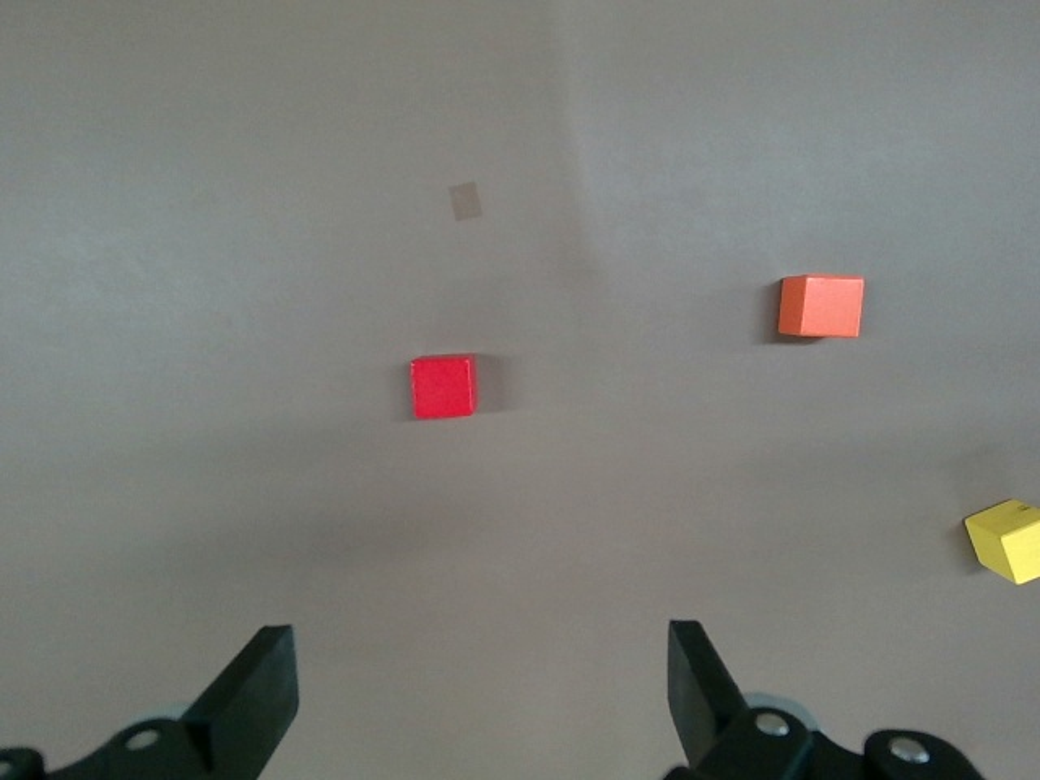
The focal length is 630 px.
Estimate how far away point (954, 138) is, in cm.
53.1
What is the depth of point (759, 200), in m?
0.538
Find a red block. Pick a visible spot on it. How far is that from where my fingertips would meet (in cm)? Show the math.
Where the fingertips would meet: at (486, 635), depth ≈ 16.4 cm
Red block: at (442, 377), depth ≈ 51.6 cm
Forward = object depth − fingertip depth = 51.6 − 16.4 = 35.2 cm
Right of the fingertips ≈ -5.7 cm
Down from the fingertips ≈ -7.8 cm
Straight-line distance = √(forward² + right² + down²) = √(35.2² + (-5.7)² + (-7.8)²) = 36.5 cm
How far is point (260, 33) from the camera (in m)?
0.516
